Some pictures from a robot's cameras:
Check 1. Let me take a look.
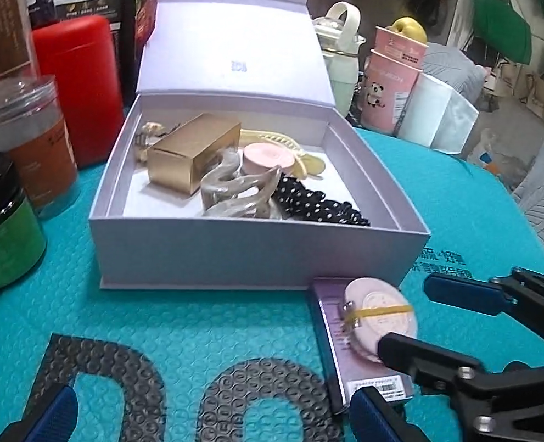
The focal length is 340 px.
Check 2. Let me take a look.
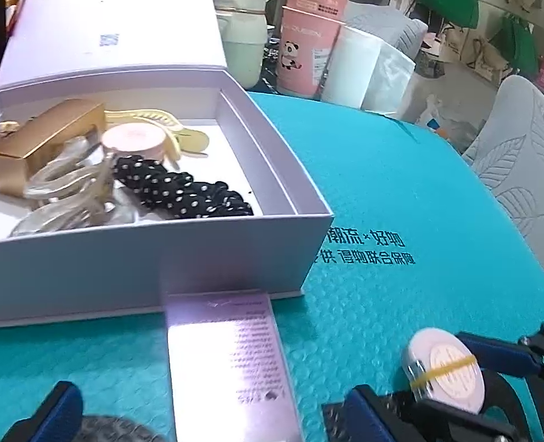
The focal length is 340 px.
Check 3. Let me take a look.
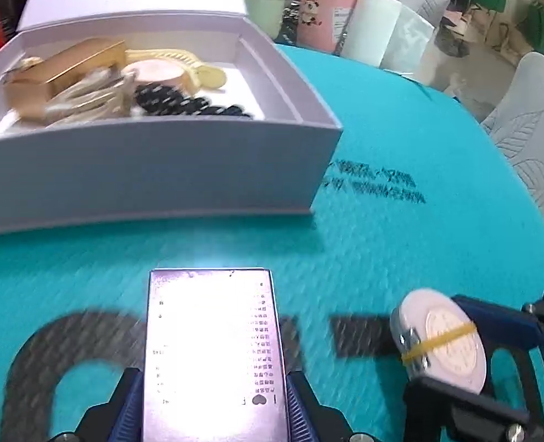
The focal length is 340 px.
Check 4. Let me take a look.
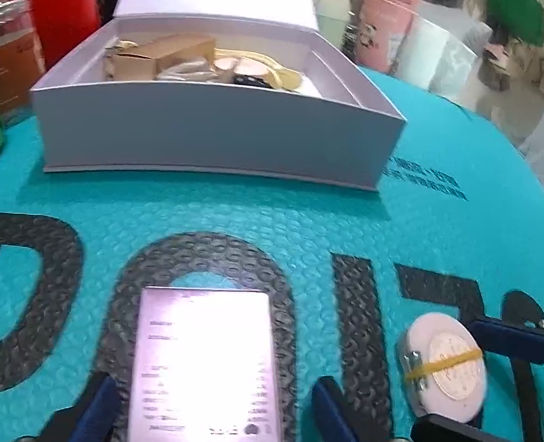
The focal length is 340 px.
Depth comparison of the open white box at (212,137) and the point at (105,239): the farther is the open white box at (212,137).
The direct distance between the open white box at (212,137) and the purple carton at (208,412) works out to 0.144 metres.
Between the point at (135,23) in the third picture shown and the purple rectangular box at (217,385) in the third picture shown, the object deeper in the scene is the point at (135,23) in the third picture shown.
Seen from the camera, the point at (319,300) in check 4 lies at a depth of 0.153 metres.
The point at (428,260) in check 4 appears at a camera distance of 0.193 metres.
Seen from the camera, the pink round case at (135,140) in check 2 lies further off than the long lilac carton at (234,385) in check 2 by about 0.111 metres.
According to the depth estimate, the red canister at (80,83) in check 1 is 0.253 metres from the camera.
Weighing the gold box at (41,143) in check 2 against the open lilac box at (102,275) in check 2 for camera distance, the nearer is the open lilac box.
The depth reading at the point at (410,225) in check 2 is 0.275 metres.
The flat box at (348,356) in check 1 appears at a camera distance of 0.177 metres.
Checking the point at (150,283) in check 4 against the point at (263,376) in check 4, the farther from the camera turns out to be the point at (150,283) in check 4.
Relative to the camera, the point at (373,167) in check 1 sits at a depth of 0.300 metres.
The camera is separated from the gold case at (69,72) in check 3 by 0.195 metres.
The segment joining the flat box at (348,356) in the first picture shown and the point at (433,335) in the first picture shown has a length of 0.092 metres.
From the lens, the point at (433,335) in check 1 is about 0.224 metres away.
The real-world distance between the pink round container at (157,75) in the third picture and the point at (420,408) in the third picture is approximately 0.265 metres.
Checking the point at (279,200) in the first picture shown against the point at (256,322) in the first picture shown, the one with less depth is the point at (256,322) in the first picture shown.
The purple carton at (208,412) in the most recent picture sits 0.092 metres from the camera.
